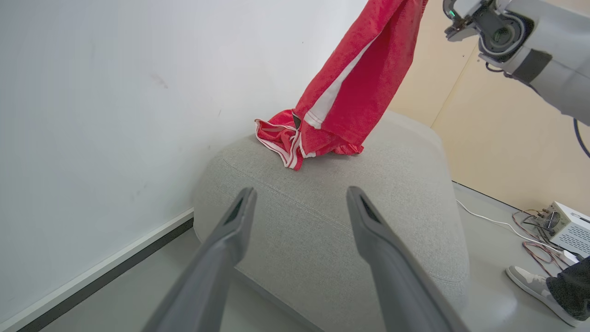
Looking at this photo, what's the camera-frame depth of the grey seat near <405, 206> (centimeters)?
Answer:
It's about 42.3 centimeters away.
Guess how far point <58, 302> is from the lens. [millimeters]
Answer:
About 396 millimeters from the camera.
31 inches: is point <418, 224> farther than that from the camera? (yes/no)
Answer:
no
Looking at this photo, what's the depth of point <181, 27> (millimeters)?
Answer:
It's roughly 403 millimeters from the lens.
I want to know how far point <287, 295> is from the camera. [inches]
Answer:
Maybe 17.7 inches.
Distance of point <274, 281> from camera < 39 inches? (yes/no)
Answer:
yes
